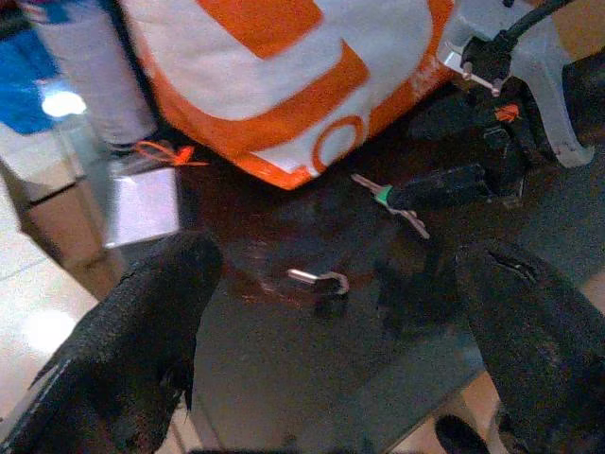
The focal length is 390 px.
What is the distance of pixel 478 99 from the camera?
220 mm

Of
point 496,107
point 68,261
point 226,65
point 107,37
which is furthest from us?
point 68,261

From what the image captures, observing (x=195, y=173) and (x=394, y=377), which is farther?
(x=195, y=173)

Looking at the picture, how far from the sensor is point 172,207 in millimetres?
347

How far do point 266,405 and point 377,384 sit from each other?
7.7 cm

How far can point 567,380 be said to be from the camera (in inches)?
2.36

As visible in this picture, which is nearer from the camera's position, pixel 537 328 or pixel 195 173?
pixel 537 328

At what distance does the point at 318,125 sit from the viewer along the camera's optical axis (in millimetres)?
316

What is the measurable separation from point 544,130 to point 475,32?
0.215 feet

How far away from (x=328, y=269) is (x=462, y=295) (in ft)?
0.711

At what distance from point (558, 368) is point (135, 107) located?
402mm

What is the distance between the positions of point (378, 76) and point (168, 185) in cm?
21.3

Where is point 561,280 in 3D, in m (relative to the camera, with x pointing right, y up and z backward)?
(0.049, -0.010, -0.072)

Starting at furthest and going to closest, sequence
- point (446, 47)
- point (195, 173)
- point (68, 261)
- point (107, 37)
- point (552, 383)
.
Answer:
point (68, 261) → point (195, 173) → point (107, 37) → point (446, 47) → point (552, 383)

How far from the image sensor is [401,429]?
247 millimetres

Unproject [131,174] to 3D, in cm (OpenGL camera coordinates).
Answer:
(-16.8, 5.3, -37.2)

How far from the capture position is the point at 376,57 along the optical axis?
0.301 metres

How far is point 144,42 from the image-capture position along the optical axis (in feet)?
0.901

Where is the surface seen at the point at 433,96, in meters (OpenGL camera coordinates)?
(0.141, 0.145, -0.415)

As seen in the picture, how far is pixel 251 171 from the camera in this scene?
0.337 meters

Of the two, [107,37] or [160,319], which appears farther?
[107,37]

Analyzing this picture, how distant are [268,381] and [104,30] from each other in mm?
308

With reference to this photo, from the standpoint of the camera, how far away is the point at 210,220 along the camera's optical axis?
34.4 cm
